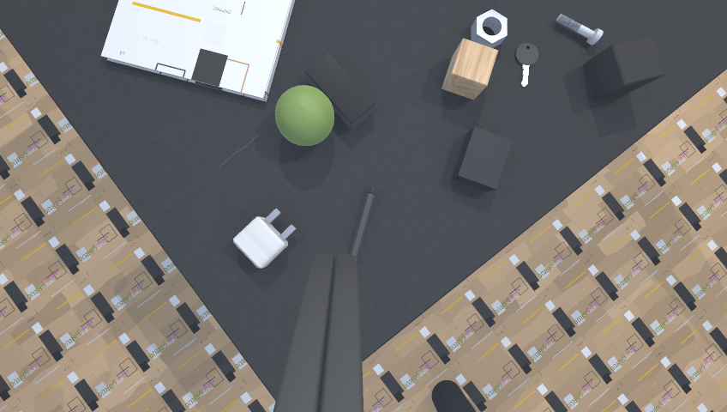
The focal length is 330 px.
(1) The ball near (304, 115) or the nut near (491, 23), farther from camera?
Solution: the nut
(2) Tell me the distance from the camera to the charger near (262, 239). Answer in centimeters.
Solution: about 31.5 centimetres
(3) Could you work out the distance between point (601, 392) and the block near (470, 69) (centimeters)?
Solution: about 113.7 centimetres
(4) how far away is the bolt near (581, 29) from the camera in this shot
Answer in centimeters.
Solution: about 35.5 centimetres
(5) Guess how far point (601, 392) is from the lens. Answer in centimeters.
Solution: about 99.0 centimetres
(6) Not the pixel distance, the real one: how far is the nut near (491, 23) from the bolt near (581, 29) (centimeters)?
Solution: about 9.7 centimetres
